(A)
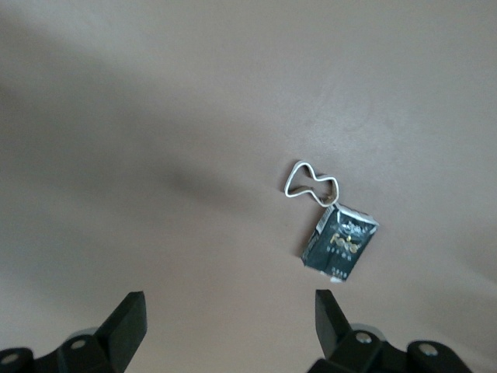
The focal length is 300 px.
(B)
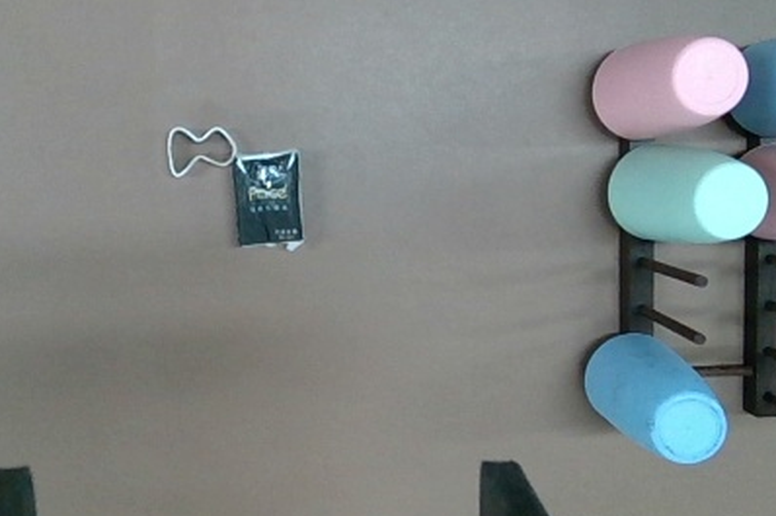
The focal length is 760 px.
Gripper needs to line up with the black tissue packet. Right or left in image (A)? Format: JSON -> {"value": "right"}
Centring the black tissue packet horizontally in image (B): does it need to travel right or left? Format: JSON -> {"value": "right"}
